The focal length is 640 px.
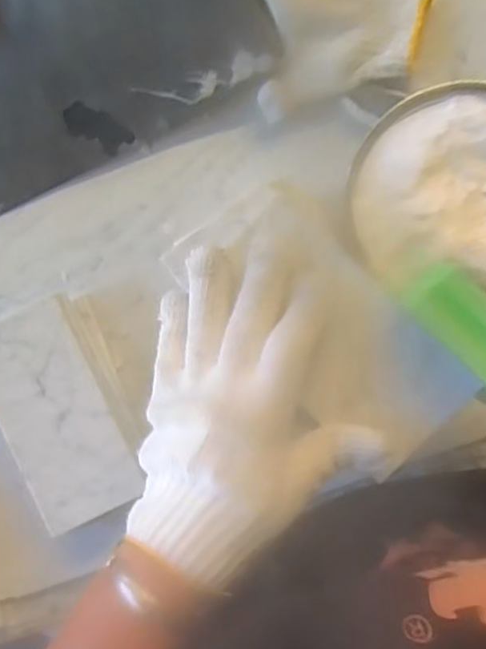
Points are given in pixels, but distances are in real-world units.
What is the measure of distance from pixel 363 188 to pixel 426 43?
13.2 cm

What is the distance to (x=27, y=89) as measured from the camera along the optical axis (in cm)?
47.1

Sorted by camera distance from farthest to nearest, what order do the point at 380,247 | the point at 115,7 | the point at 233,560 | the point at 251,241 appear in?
the point at 115,7
the point at 380,247
the point at 251,241
the point at 233,560

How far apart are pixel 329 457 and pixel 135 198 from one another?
0.843 feet

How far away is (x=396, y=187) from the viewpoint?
16.51 inches

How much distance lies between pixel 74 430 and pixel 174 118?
0.767ft

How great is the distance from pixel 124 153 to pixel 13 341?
161mm

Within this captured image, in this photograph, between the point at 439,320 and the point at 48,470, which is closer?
the point at 439,320

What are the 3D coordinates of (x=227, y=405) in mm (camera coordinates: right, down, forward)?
(-8, 40, 317)

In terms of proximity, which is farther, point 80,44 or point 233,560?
point 80,44

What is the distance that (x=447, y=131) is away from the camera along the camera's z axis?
0.424 metres

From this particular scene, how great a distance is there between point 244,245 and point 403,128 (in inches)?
5.87

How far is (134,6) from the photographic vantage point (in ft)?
1.496

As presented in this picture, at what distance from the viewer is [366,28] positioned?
452 millimetres

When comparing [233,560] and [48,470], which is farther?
[48,470]

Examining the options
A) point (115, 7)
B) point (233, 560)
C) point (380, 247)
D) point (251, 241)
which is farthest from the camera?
point (115, 7)

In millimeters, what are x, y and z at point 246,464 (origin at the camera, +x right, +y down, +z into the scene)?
(2, 69, 314)

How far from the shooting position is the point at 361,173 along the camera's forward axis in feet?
1.406

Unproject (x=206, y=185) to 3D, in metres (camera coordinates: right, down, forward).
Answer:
(-0.027, -0.102, 0.480)

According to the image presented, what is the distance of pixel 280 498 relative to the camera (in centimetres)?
31.8

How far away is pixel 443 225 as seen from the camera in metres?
0.414

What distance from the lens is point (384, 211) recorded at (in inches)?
16.44

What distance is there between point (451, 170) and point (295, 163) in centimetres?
10.9
